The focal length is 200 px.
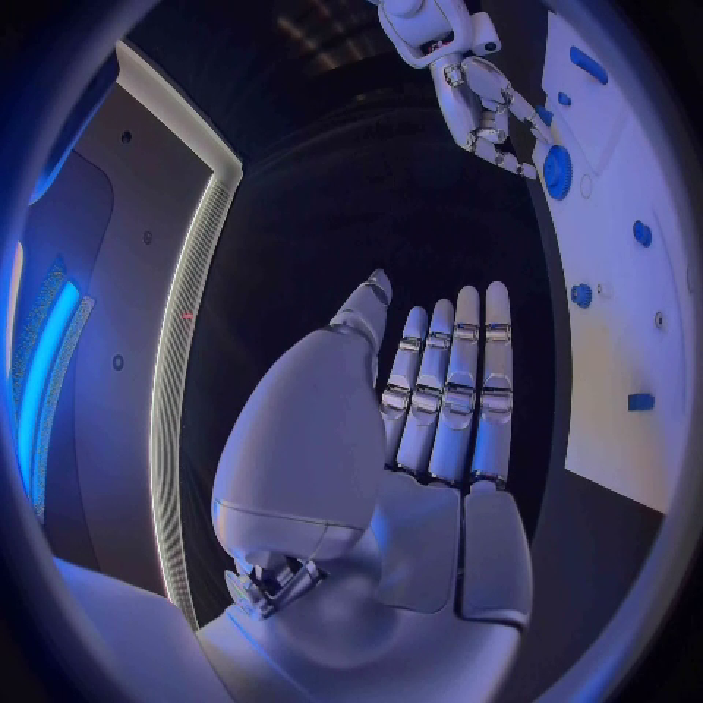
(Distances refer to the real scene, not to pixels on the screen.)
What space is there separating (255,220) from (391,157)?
793mm

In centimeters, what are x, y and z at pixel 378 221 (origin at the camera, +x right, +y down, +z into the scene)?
(8.0, -34.3, 60.6)

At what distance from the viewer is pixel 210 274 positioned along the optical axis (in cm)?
112.6

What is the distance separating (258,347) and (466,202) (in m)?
0.831

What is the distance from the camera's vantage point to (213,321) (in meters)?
0.958

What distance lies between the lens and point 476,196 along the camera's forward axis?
47.9 centimetres

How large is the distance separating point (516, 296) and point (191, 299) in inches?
65.54

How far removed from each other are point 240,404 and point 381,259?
67.9 centimetres

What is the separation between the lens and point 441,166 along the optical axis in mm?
549

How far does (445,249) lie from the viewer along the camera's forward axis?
0.493 metres

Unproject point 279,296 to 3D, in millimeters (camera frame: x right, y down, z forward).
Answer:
(-292, -173, 736)

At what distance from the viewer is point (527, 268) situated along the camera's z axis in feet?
1.273

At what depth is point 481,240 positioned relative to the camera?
454mm

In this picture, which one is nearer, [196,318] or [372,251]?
[372,251]

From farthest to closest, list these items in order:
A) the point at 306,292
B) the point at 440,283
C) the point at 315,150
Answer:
the point at 315,150
the point at 306,292
the point at 440,283

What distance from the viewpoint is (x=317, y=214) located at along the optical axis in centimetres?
74.4

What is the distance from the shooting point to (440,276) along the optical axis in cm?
48.8

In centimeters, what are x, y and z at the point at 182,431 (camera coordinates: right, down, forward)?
(-107.3, 39.6, 93.9)

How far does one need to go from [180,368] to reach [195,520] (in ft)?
2.462

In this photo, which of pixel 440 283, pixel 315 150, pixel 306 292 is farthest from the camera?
pixel 315 150

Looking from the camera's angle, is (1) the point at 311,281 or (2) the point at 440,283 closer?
(2) the point at 440,283

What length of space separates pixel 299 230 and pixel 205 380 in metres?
0.772
